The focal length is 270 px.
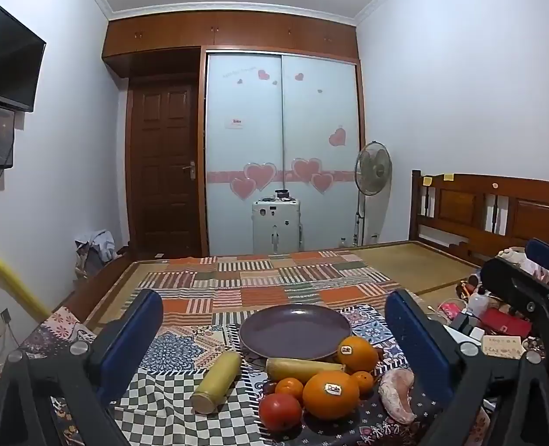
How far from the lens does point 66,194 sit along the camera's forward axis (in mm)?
1523

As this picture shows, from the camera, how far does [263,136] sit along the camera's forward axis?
90.49 inches

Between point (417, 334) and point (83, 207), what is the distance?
7.827ft

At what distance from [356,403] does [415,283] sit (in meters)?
1.00

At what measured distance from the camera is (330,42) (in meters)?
2.22

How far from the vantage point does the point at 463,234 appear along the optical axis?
1.31m

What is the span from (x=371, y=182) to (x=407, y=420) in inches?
76.69

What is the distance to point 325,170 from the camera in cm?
243.9

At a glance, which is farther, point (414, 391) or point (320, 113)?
point (320, 113)

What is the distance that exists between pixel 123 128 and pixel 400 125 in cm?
280.6

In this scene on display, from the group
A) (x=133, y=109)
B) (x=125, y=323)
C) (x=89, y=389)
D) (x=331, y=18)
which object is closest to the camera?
(x=89, y=389)

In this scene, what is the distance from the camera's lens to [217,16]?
1.95 metres

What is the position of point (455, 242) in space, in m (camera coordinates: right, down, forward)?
(1.130, 0.129, 1.392)

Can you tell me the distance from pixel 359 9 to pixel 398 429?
305.8cm

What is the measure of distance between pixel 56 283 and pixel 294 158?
2185mm

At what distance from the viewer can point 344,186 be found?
2.50m

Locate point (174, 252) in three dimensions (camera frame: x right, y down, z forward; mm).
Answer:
(-1127, 343, 2885)

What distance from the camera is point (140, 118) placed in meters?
2.57

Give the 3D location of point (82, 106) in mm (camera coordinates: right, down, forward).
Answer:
(-1594, -946, 1641)

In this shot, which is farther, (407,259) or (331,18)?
(331,18)

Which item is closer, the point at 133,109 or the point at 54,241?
the point at 54,241

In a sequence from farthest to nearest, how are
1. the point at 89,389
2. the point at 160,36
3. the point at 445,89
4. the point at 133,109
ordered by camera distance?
the point at 133,109
the point at 160,36
the point at 445,89
the point at 89,389

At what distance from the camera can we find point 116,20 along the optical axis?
172.6 centimetres
